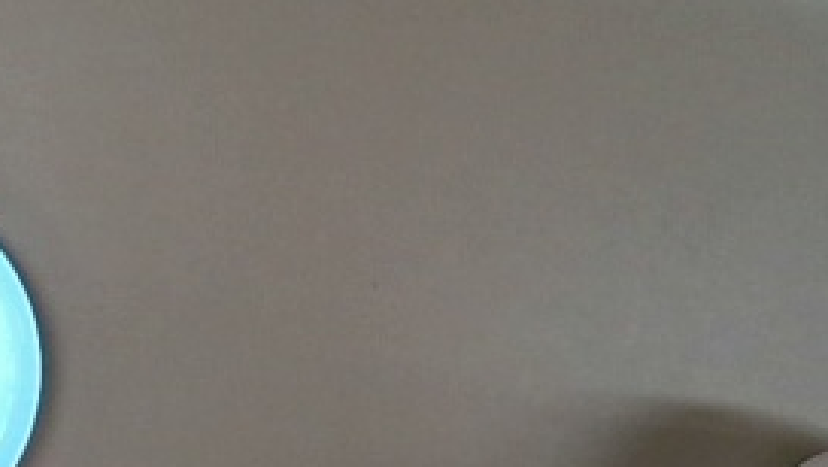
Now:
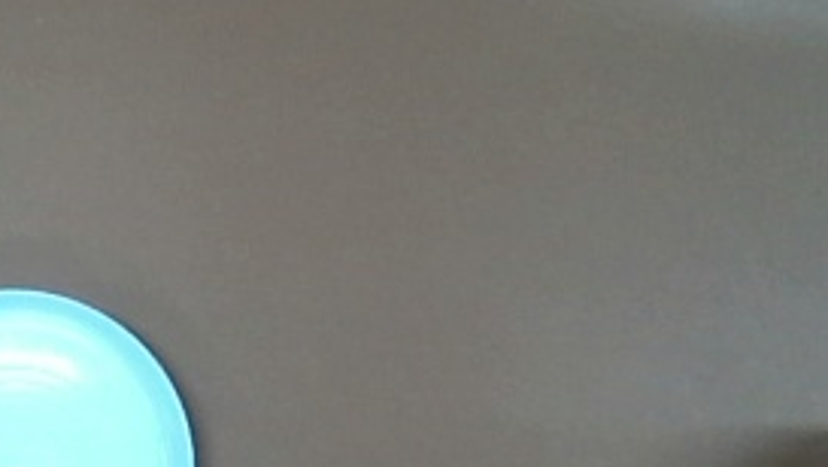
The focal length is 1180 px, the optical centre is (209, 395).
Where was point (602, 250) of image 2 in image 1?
[495, 194]
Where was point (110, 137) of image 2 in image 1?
out of view
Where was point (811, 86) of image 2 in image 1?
[730, 45]
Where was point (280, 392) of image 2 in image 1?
[142, 311]
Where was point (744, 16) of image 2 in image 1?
out of view
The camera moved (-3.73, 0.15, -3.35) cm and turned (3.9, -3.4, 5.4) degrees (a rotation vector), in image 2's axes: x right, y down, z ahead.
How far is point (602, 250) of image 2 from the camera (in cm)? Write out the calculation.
Match in image 1: (495, 194)
Lens distortion: small
Corrected for the turn = (495, 194) rotated by (-3.9, 3.4, -5.4) degrees = (550, 244)
Shift in x = 550 - 602 = -52 px
Pixels from centre = 550 - 209 = 341 px
Depth = (focal length × move right - pixels from centre × move ahead) / shift = (1180 × (-3.73) - 341 × (-3.35)) / (-52) = (-4401.4 - (-1142.35)) / (-52) = -3259.05 / (-52) = 62.7 cm
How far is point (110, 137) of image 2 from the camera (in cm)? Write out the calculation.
Match in image 1: out of view, so can't triangulate
Estimated depth ≈ 61.8 cm
